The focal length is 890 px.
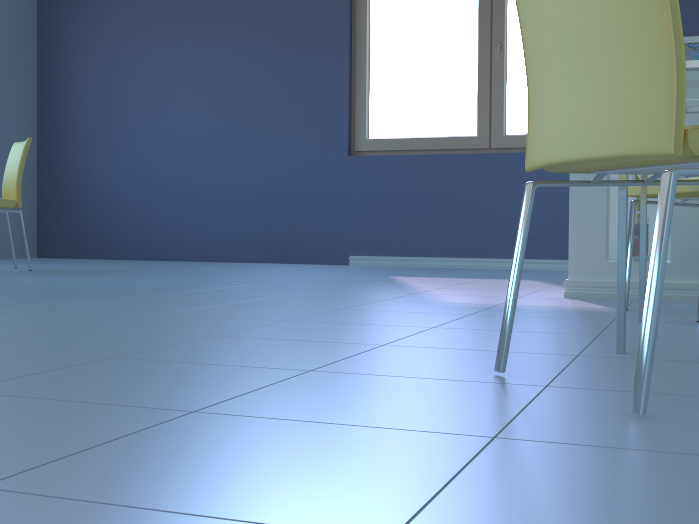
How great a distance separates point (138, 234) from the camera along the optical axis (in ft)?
21.0

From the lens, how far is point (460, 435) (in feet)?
3.29

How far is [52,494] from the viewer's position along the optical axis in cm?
79

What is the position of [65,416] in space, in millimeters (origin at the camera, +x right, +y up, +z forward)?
(-348, -190, 1114)

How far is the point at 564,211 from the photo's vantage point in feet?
17.2

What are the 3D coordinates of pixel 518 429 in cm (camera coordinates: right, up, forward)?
(20, -20, 103)

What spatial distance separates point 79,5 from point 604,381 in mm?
6024

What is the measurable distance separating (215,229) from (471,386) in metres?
4.98

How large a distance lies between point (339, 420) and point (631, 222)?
175 cm

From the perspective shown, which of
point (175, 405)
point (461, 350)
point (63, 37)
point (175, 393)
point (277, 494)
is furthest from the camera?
point (63, 37)

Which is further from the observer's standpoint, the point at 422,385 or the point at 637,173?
the point at 637,173

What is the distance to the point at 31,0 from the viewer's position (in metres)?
6.61

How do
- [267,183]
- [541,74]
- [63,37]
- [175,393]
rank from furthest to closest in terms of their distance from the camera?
[63,37], [267,183], [541,74], [175,393]

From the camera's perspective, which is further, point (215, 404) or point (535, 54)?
point (535, 54)

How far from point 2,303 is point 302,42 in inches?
141

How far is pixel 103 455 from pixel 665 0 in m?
0.85

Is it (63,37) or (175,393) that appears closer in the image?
(175,393)

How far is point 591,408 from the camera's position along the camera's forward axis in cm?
115

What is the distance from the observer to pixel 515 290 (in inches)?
55.6

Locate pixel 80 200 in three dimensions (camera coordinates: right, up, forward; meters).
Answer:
(-1.95, 0.45, 6.57)

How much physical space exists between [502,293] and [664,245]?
2204 mm

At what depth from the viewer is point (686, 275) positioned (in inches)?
116

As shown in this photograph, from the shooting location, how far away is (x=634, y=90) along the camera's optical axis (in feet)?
3.77
